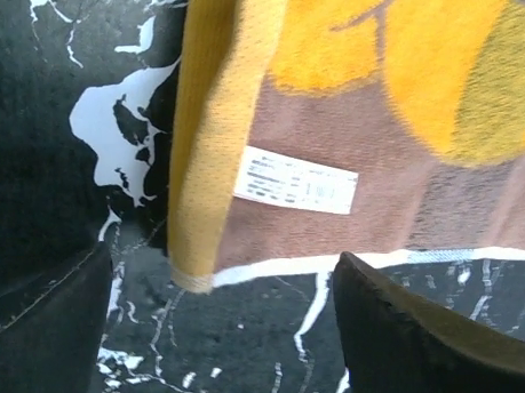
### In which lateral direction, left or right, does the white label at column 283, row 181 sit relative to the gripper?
right

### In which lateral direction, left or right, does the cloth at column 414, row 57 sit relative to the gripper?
right

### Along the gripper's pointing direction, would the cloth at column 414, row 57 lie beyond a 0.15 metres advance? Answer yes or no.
No

